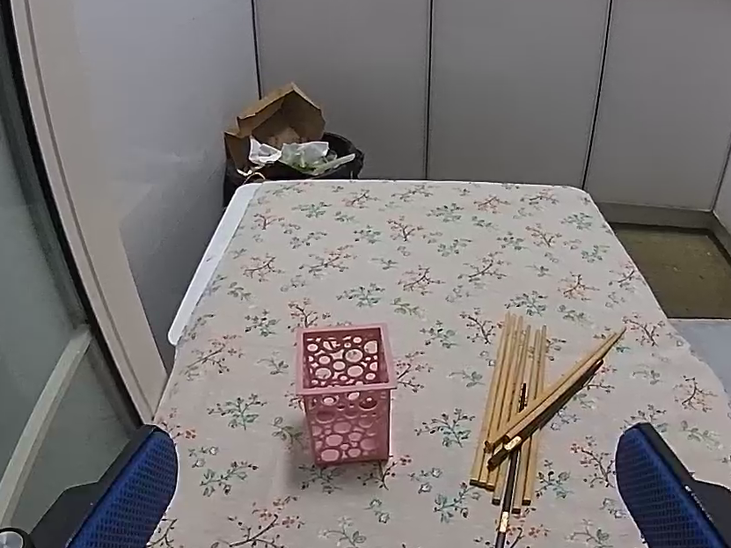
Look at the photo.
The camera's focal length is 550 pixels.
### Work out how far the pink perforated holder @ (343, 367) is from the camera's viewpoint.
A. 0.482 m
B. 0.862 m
A

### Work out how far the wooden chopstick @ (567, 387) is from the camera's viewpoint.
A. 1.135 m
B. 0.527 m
B

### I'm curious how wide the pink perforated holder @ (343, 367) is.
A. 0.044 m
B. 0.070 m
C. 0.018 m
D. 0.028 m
B

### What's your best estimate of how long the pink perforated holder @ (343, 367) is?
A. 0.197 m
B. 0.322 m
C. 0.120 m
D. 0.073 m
C

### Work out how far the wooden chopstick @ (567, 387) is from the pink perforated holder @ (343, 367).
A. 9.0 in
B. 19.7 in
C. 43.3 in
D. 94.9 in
A

